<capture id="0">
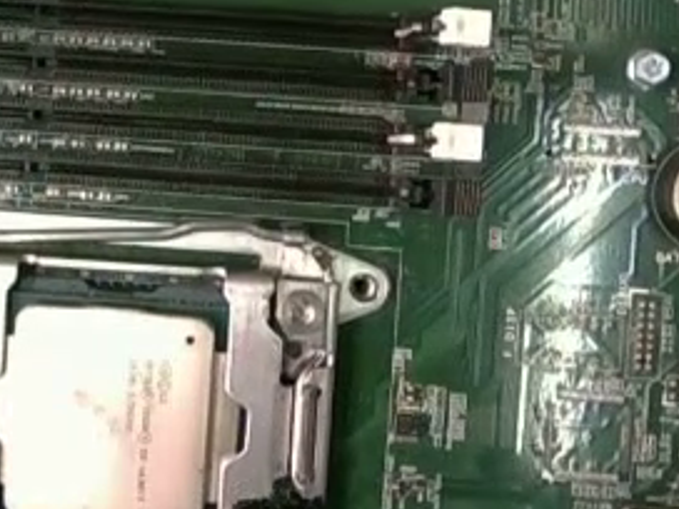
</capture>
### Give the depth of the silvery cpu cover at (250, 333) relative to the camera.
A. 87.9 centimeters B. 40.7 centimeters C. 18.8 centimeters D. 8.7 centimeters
C.

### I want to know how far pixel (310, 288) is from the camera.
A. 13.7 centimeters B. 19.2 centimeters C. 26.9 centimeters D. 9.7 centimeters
B.

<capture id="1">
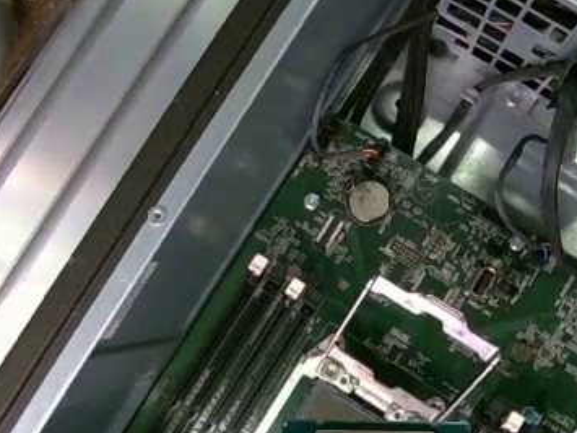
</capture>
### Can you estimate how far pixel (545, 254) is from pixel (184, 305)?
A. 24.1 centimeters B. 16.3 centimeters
B.

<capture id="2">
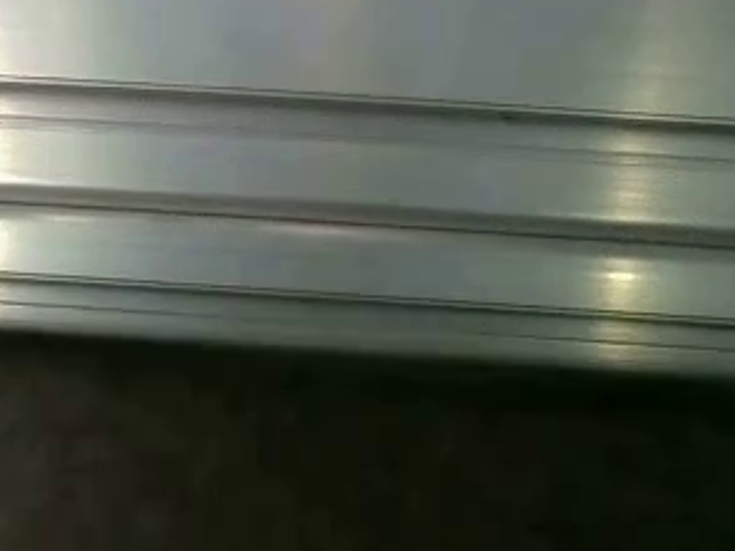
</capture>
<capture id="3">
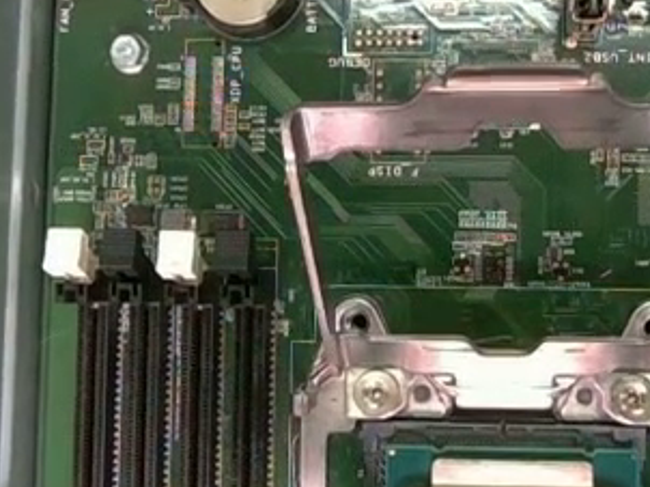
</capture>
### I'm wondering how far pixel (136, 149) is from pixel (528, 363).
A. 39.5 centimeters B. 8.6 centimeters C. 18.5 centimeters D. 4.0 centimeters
B.

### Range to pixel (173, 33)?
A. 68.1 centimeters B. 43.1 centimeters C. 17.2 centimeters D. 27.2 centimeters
C.

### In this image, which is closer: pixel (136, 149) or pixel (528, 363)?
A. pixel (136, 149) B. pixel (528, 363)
B.

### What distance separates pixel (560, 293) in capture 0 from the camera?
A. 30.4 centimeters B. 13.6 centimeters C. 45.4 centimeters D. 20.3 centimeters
D.

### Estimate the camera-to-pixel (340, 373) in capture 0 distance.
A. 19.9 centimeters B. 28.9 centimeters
A.

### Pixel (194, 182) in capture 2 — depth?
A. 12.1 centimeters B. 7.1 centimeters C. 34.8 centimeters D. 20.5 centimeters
D.

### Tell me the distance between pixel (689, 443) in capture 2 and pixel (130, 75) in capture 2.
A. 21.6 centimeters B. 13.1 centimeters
B.

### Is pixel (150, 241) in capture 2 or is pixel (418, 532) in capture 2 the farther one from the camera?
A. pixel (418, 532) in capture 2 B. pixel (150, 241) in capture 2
B.

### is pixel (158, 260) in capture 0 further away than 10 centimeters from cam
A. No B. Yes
B.

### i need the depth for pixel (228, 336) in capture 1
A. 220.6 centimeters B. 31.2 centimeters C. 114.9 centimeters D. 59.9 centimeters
B.

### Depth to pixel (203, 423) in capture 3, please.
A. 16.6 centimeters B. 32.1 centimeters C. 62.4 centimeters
A.

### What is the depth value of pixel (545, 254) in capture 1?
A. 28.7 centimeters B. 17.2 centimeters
A.

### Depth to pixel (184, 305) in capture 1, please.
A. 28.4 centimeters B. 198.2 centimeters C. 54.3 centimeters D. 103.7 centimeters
A.

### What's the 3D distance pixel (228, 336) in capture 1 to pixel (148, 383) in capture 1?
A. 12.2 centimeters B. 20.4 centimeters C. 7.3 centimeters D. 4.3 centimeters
D.

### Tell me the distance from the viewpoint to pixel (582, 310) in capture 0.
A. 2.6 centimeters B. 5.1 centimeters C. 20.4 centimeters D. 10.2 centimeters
C.

